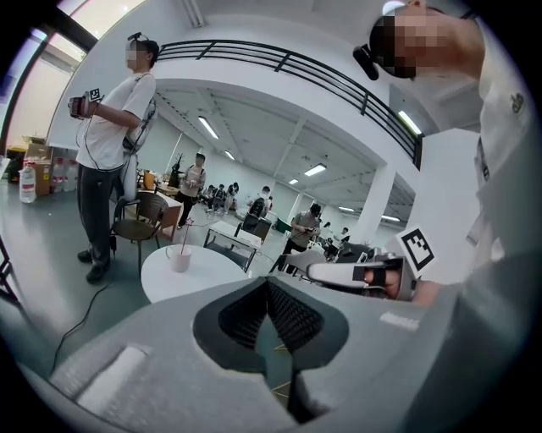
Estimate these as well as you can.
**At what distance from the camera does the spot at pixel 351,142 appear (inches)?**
60.8 inches

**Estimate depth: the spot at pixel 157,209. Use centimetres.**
109.6 centimetres

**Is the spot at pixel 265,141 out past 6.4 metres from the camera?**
no

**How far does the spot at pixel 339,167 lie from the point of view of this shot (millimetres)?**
3003 millimetres

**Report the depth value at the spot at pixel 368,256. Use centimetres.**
18.3 centimetres

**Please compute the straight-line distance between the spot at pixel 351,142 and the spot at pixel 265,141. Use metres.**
2.598 metres

